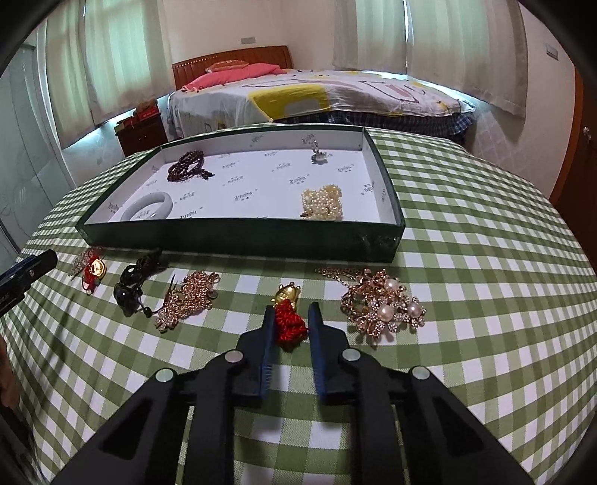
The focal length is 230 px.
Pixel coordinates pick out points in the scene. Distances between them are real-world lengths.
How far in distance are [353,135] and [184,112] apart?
52.27 inches

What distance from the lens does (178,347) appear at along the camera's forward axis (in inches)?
4.74

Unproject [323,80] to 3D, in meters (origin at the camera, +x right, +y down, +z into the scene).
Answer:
(0.129, -0.685, 0.686)

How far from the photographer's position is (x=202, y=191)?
241 millimetres

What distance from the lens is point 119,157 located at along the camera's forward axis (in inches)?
69.42

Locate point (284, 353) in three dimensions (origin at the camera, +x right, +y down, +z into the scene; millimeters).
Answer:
(-4, 52, 116)

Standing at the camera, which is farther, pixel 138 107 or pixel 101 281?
pixel 138 107

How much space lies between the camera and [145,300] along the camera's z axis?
0.145 metres

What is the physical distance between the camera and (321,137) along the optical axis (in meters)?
0.281

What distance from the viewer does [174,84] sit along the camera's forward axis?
1.573 meters

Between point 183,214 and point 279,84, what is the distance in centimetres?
58.0

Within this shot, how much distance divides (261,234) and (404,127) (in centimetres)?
88.9

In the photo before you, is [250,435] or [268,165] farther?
[268,165]

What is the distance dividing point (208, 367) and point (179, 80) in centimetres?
261.6

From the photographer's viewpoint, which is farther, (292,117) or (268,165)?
(292,117)

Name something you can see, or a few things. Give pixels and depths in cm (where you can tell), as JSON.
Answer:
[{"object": "pearl flower brooch", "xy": [384, 302], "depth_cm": 11.9}, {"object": "white bangle", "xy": [149, 211]}, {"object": "dark red bead string", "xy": [188, 164]}, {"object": "gold charm", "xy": [291, 325], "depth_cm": 11.7}, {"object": "dark green tray", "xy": [224, 239], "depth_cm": 15.6}]

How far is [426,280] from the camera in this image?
13.8 cm

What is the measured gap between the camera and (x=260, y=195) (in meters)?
0.220
